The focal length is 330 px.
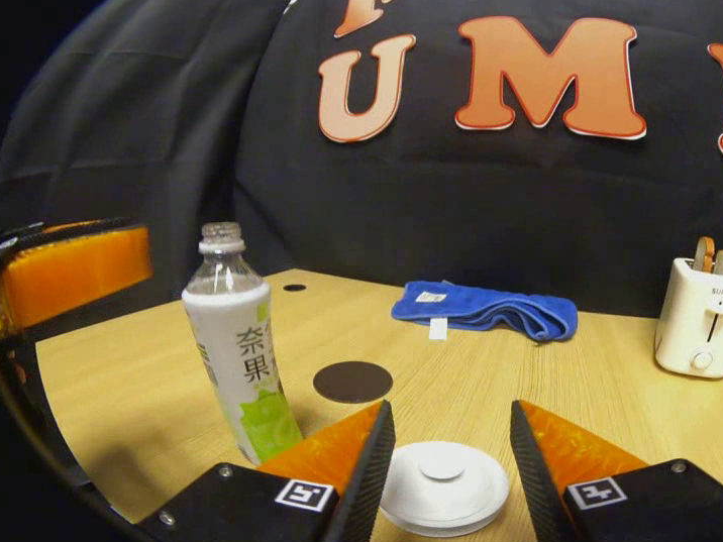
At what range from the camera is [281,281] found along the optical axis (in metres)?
0.852

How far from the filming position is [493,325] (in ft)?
1.600

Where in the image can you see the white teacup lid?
(443, 488)

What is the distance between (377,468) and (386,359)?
0.316m

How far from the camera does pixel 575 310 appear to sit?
483 mm

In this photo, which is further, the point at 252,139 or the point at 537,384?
the point at 252,139

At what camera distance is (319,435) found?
11.9 cm

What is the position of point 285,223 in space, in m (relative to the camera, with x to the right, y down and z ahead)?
(-0.223, -0.149, 0.896)

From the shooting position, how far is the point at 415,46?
1.828ft

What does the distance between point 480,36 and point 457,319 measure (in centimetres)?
65.6

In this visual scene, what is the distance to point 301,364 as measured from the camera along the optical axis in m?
0.409

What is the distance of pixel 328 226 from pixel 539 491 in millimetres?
775

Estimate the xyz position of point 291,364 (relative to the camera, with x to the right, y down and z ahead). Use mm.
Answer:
(-100, 140, 410)

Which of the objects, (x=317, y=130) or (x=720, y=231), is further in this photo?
(x=317, y=130)

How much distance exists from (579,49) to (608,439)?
0.688 m

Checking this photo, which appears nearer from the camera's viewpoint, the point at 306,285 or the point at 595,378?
the point at 595,378

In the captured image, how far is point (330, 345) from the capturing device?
1.523 ft

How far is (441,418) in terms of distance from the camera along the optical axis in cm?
28.0
